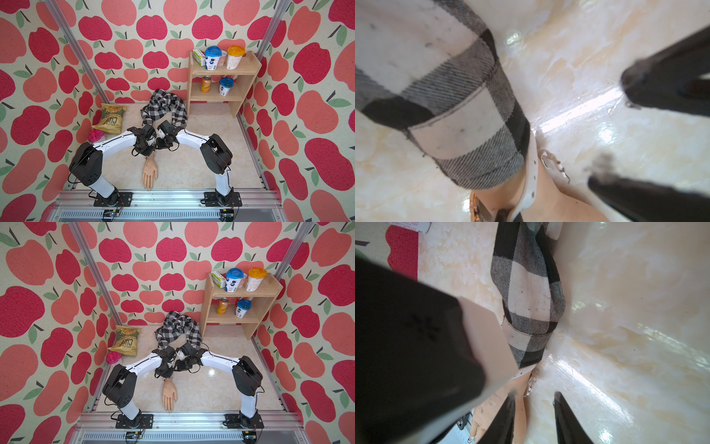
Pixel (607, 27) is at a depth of one hundred thirteen millimetres.
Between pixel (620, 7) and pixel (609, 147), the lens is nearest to pixel (620, 7).
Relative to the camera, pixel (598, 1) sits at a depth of one hundred eight millimetres.
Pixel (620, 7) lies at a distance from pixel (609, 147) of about ninety-one millimetres.
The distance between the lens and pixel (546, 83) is one hundred sixteen millimetres.
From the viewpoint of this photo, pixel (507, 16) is ninety-nine millimetres away.
